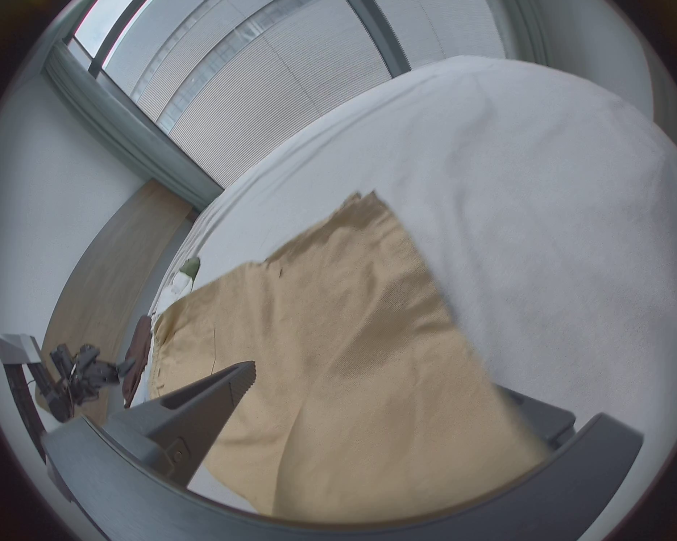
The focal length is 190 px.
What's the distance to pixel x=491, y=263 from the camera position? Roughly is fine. 0.10 metres
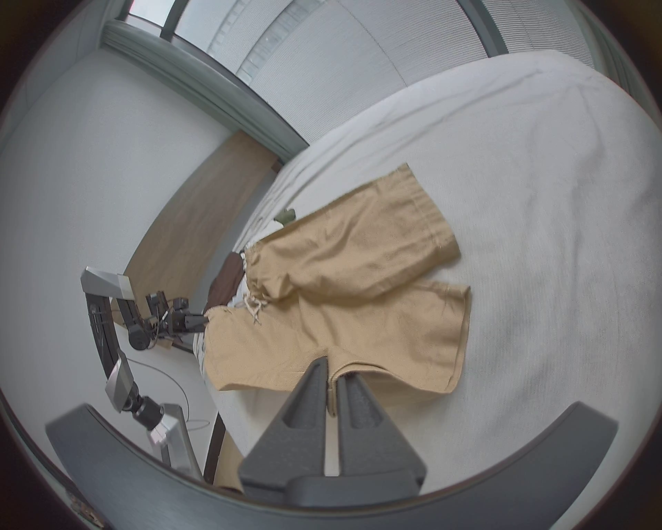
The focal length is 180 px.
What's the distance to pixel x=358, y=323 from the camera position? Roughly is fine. 0.23 metres
